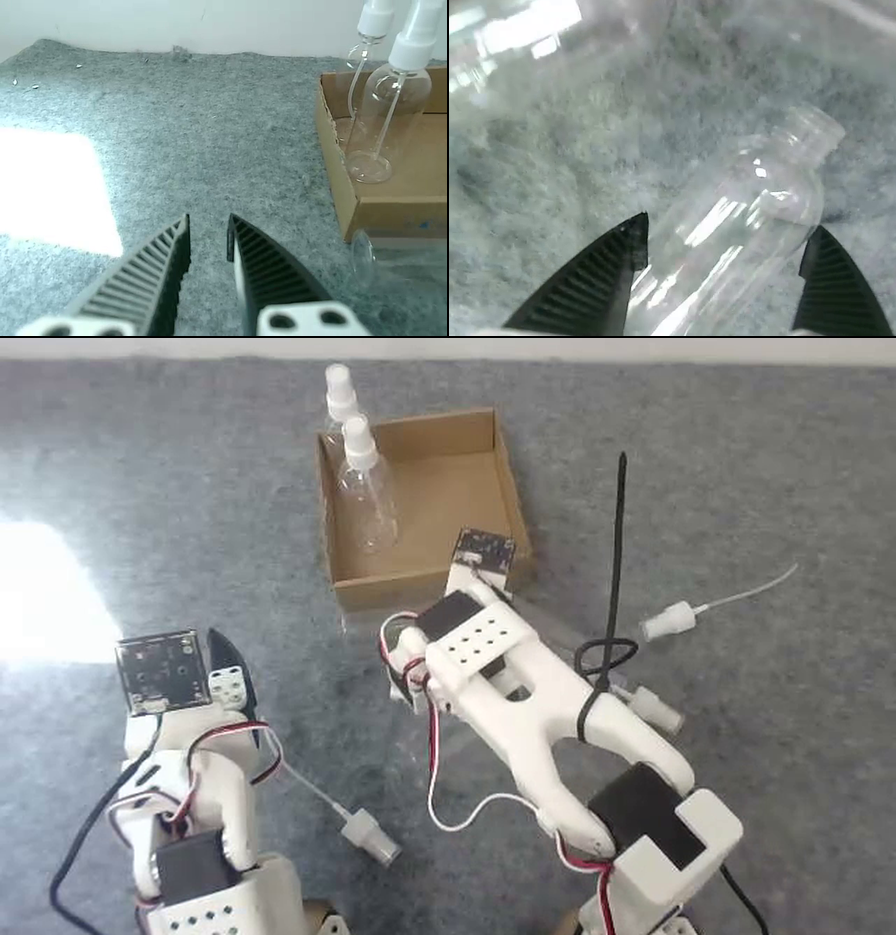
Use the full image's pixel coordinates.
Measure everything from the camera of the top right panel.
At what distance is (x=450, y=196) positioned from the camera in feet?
0.522

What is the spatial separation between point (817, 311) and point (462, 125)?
146mm

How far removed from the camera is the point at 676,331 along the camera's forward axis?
0.165 meters

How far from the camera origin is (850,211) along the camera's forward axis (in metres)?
0.141

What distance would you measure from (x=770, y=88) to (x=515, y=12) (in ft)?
0.322

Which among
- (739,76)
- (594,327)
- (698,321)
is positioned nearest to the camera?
(594,327)

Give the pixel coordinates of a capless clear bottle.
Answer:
[770,185]

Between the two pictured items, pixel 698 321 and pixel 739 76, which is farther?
pixel 698 321

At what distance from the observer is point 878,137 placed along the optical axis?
132 millimetres

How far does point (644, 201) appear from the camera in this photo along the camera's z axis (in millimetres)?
152

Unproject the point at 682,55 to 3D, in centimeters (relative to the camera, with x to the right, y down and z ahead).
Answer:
(0.4, -4.2, 13.2)

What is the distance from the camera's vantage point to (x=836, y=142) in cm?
13.3

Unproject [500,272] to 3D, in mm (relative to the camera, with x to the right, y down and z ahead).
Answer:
(-81, 49, 170)

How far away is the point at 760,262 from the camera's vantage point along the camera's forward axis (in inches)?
5.93

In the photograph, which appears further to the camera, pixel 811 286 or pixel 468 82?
pixel 468 82

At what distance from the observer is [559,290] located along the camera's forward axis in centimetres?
9.5

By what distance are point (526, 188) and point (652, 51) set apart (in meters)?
0.079
